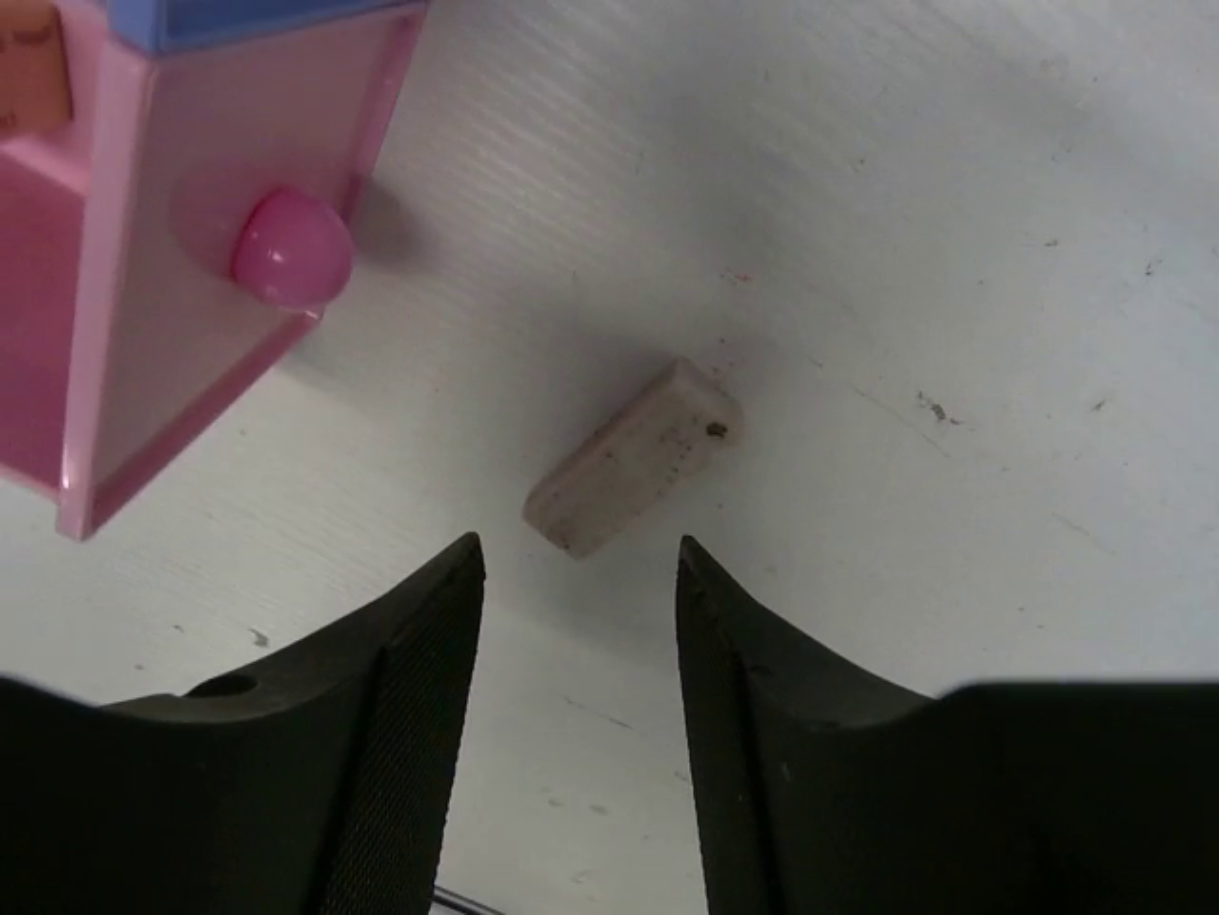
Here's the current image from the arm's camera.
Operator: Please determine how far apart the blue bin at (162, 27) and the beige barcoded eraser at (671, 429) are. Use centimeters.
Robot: Around 10.9 cm
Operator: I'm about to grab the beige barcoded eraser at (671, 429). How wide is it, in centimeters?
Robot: Around 2.0 cm
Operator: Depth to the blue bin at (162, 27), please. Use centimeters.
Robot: Around 6.7 cm
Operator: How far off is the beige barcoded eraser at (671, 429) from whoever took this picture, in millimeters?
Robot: Around 156 mm
